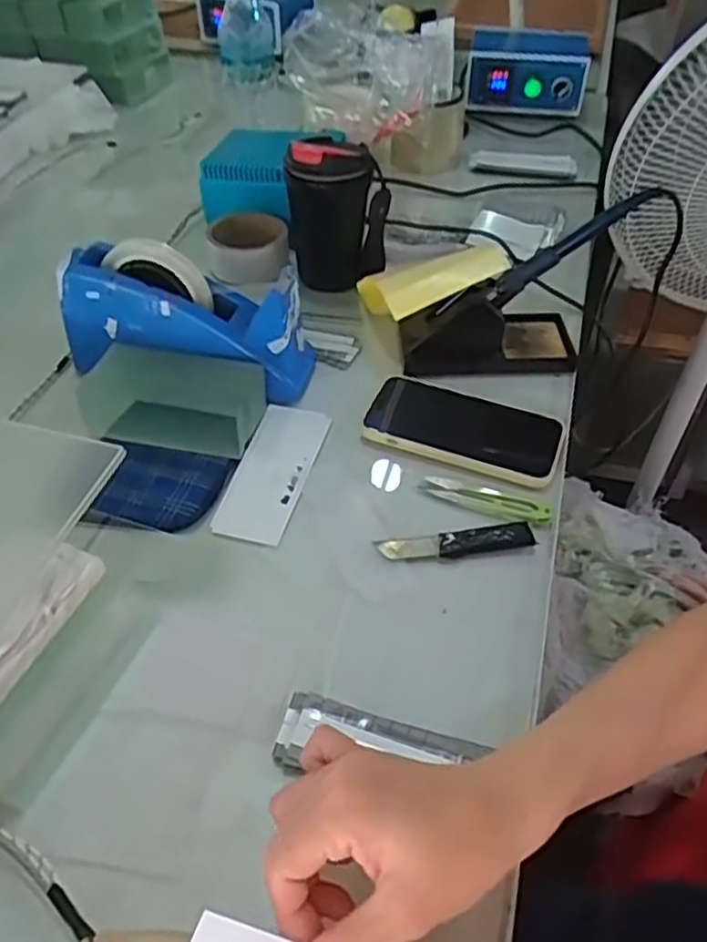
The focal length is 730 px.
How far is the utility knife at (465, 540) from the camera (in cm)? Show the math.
Edge pixels: (381, 555), (533, 533)
True size across the line of sight ≈ 11.2 cm
Size in the image = √((533 - 381)² + (555 - 533)²) = 154 px
Distance from the camera = focal length × true size / size in the image = 730 × 11.2 / 154 = 53.1 cm
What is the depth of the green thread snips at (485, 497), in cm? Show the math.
Edge pixels: (420, 484), (552, 518)
True size across the line of sight ≈ 10.6 cm
Size in the image = √((552 - 420)² + (518 - 484)²) = 136 px
Distance from the camera = focal length × true size / size in the image = 730 × 10.6 / 136 = 56.9 cm
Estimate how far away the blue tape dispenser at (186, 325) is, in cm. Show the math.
Edge pixels: (60, 310), (312, 349)
True size across the line of sight ≈ 22.1 cm
Size in the image = √((312 - 60)² + (349 - 310)²) = 255 px
Distance from the camera = focal length × true size / size in the image = 730 × 22.1 / 255 = 63.3 cm
